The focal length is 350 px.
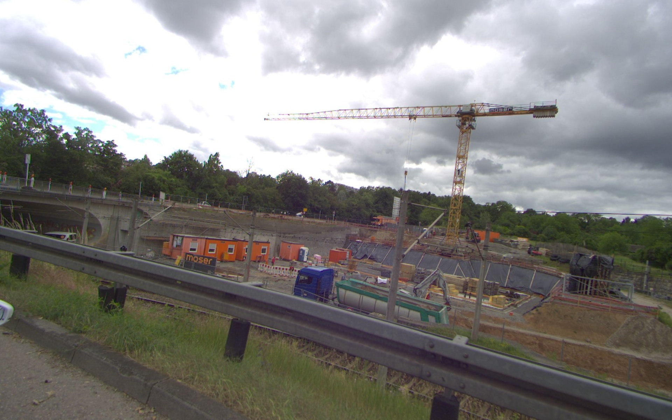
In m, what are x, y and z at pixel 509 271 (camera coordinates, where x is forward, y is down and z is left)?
(59.68, 8.58, -29.76)

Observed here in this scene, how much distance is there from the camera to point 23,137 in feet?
149

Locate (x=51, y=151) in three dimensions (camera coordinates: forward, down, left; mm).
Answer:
(49287, -9382, 40742)

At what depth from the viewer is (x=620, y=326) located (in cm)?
3274

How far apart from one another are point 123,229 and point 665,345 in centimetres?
5688

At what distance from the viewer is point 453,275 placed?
5157 centimetres

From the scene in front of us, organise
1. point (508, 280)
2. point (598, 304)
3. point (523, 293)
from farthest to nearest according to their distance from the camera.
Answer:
1. point (508, 280)
2. point (523, 293)
3. point (598, 304)

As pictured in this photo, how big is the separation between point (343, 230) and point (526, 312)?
43.6 meters

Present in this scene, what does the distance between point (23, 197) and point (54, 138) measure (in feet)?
74.4

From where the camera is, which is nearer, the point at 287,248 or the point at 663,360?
the point at 663,360

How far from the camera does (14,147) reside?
4729cm

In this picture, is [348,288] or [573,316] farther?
[573,316]

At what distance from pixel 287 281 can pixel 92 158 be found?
45884 millimetres

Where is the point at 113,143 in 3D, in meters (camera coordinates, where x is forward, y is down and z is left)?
(59.47, -12.62, 38.56)

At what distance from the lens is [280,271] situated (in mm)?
40253

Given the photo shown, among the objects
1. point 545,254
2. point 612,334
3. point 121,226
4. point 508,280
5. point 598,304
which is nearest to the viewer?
point 612,334

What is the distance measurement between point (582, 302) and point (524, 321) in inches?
250

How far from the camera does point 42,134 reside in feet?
156

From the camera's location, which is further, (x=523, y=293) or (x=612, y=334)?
(x=523, y=293)

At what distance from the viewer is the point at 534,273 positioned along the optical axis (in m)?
57.7

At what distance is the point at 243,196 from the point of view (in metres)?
78.3

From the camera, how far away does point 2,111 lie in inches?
1845

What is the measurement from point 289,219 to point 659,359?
56372 mm
